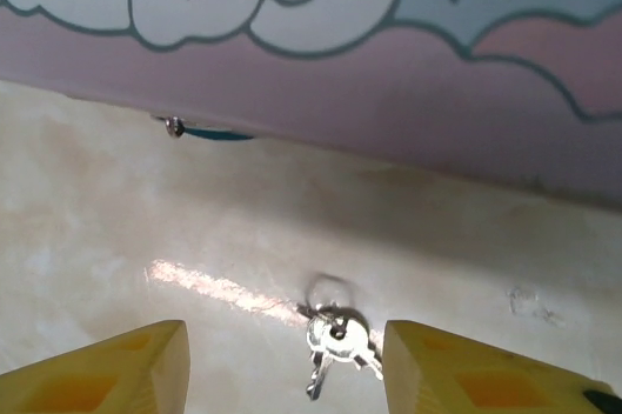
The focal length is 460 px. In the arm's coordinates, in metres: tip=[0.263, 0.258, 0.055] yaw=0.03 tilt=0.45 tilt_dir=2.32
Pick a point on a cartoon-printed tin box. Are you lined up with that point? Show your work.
Cartoon-printed tin box: at (454, 27)
Going straight down, the gripper lands at: (333, 270)
Error right in the image ~ 0.029 m
Error up in the image ~ 0.055 m
Image right, in the arm's axes = (cos(yaw), sin(yaw)) = (cos(0.03), sin(0.03)) = (1.000, 0.030)
Image up, in the arm's axes = (-sin(yaw), cos(yaw)) = (-0.030, 1.000)
Move = error right * image right + error up * image up = 0.029 * (1.000, 0.030) + 0.055 * (-0.030, 1.000) = (0.027, 0.056) m
Goal = tip + move = (0.263, 0.258) + (0.027, 0.056) = (0.290, 0.314) m
Length of the move = sqrt(0.027**2 + 0.056**2) = 0.062 m
Lined up (within 0.02 m)? 0.062 >= 0.02, so no
